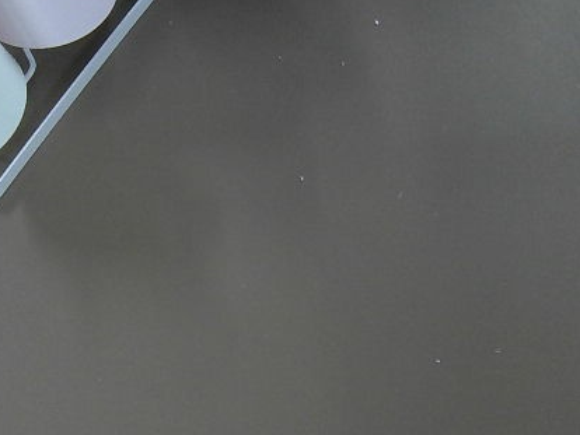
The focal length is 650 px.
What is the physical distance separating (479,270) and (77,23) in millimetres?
260

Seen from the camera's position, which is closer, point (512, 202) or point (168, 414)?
point (168, 414)

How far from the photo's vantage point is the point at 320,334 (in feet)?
1.242

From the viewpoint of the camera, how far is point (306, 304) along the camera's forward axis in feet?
1.251

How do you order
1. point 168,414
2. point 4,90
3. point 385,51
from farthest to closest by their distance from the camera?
point 385,51
point 168,414
point 4,90

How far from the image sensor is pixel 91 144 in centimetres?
38.6

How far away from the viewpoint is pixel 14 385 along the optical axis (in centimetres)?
35.5

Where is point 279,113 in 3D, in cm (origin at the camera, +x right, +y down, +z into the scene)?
(-0.7, -6.3, 40.1)

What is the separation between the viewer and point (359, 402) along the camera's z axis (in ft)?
1.226

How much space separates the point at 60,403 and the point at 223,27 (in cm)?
24.6

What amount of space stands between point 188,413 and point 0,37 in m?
0.220

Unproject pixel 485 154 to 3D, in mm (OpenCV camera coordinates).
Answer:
(117, -37, 409)

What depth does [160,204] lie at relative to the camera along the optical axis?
0.384 meters

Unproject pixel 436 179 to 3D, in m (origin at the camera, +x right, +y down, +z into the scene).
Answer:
(0.087, -0.022, 0.403)

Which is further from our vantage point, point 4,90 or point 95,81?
point 95,81

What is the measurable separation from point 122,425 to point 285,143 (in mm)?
192

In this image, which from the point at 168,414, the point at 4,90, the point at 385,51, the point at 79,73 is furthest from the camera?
the point at 385,51

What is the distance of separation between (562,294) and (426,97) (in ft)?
0.467

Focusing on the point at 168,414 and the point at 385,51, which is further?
the point at 385,51

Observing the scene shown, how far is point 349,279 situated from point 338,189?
5.4cm

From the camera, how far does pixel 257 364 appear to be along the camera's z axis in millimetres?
372

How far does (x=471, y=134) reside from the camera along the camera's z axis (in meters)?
0.411

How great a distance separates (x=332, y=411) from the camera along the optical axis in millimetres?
371
